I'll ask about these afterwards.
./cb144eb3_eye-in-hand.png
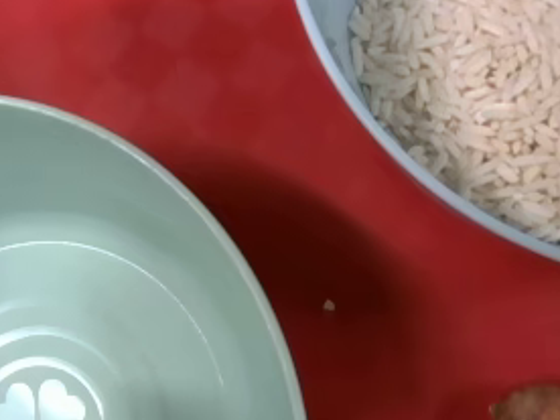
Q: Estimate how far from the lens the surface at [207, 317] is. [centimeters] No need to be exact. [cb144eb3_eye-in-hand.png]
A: 13 centimetres.
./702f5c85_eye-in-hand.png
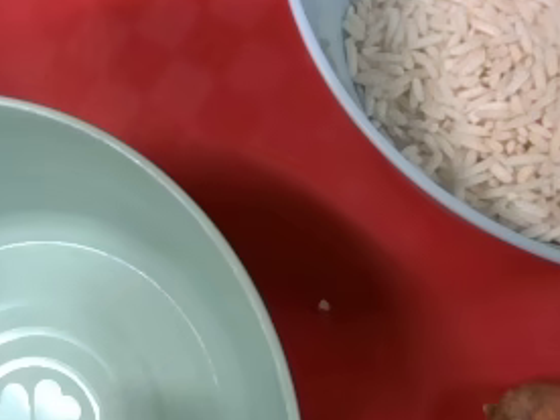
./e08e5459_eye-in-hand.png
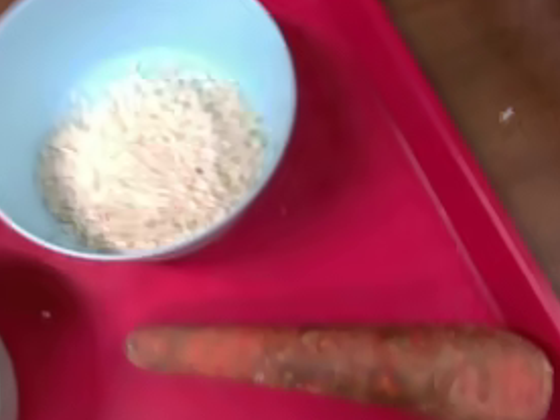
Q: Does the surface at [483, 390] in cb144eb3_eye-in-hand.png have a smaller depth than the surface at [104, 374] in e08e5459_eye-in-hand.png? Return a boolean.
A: True
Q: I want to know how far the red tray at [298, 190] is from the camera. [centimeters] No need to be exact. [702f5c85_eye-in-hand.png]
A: 14 centimetres.
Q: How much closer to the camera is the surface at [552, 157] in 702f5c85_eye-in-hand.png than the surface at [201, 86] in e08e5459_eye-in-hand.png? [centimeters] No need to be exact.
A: 15 centimetres.
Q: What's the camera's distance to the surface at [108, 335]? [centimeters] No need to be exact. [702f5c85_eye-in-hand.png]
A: 14 centimetres.
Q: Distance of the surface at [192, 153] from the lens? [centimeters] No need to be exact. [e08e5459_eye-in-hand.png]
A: 26 centimetres.
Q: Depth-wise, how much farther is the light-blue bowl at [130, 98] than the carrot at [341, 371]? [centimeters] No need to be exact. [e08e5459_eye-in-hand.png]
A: 5 centimetres.
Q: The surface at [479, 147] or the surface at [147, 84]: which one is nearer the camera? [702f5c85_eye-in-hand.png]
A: The surface at [479, 147].
